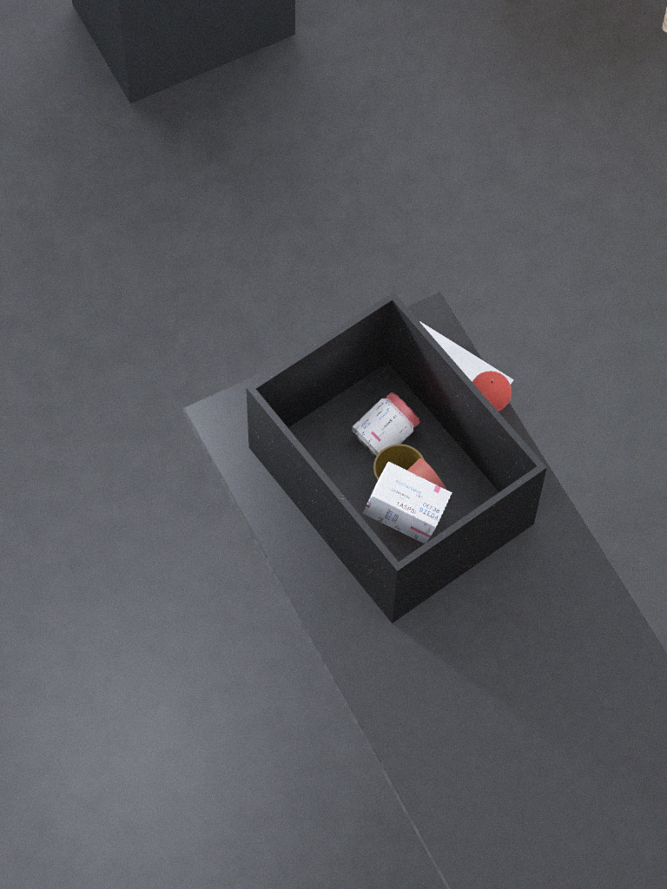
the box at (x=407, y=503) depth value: 360 centimetres
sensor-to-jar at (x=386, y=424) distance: 379 centimetres
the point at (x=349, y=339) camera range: 376 centimetres
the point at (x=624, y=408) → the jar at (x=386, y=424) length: 120 centimetres
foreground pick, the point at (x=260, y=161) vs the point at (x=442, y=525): The point at (x=442, y=525)
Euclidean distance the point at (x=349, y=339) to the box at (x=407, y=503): 32 centimetres
